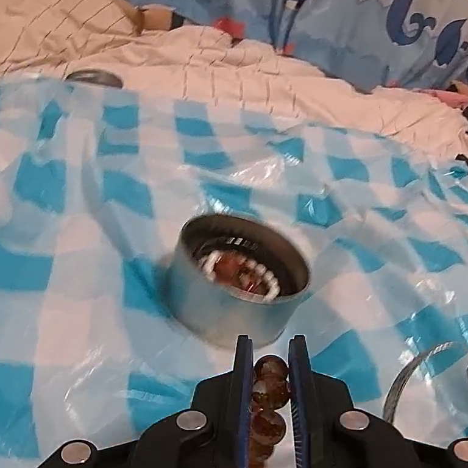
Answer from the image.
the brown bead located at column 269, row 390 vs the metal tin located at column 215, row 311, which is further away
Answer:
The metal tin.
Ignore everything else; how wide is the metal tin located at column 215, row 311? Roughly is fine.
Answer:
9 centimetres.
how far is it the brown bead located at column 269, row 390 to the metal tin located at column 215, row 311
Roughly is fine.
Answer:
12 centimetres.
